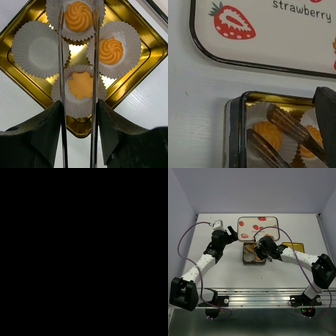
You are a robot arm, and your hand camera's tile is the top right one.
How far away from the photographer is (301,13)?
42.5 centimetres

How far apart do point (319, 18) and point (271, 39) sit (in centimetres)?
9.9

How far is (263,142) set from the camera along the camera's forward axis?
0.345m

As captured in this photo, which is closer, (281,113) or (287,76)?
(281,113)

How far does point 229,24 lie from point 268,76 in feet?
0.279

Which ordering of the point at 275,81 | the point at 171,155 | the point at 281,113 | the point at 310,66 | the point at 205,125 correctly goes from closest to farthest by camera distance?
1. the point at 171,155
2. the point at 205,125
3. the point at 281,113
4. the point at 275,81
5. the point at 310,66

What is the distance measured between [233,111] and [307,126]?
0.110 metres

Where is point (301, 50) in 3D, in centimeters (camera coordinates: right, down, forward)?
(7.2, -4.9, 41.2)

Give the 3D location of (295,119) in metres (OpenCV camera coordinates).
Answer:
(0.053, 0.043, 0.357)

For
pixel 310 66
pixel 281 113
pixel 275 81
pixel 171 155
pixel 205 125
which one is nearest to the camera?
pixel 171 155

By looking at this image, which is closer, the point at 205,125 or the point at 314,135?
the point at 205,125

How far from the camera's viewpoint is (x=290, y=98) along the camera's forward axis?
1.110ft

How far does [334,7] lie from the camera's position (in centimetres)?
45.9

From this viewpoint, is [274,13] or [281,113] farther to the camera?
[274,13]

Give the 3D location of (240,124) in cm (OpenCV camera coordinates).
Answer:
(-1.1, 4.2, 30.3)

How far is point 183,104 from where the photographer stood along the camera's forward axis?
1.063ft

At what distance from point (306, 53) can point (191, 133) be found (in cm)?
19.9

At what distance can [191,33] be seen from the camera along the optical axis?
32.8cm

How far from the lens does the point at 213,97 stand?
1.120 feet

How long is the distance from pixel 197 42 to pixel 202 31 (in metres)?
0.026

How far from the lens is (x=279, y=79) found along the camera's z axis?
0.388 m

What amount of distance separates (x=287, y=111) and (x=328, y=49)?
138 mm

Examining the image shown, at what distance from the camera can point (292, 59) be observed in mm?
401
